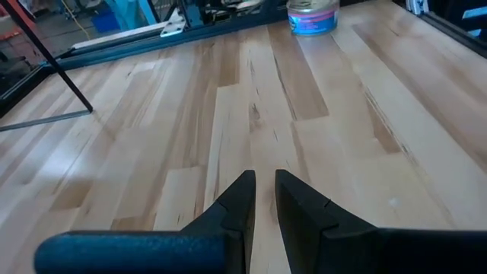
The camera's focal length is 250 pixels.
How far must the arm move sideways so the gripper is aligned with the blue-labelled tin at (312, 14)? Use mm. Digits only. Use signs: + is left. -95
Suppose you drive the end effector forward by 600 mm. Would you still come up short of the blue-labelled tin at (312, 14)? Nope
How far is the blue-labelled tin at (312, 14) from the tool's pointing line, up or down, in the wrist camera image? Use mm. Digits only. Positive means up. 109
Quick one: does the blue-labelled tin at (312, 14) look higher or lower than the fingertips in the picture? Higher
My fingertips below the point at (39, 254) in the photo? Nope
